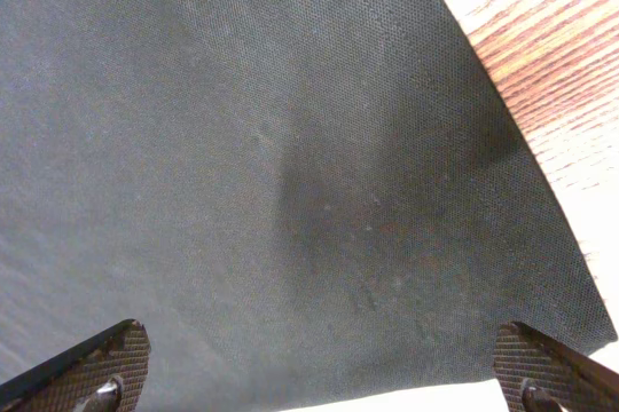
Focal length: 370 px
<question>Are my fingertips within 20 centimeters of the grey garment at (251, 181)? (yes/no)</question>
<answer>Yes</answer>
